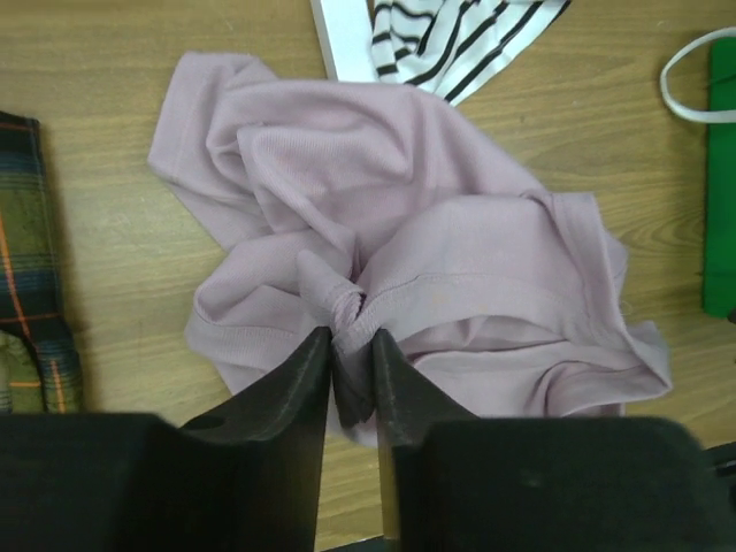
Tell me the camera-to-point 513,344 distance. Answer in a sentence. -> In this image, the depth of point 513,344 is roughly 29.7 cm.
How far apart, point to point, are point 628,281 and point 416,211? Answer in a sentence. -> Point 416,211 lies at a distance from point 628,281 of about 19.5 cm.
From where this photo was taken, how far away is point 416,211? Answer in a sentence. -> From the lens, point 416,211 is about 27.7 cm away.
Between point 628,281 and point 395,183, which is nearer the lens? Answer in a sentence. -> Of point 395,183 and point 628,281, the shallower in depth is point 395,183.
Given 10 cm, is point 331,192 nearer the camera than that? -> No
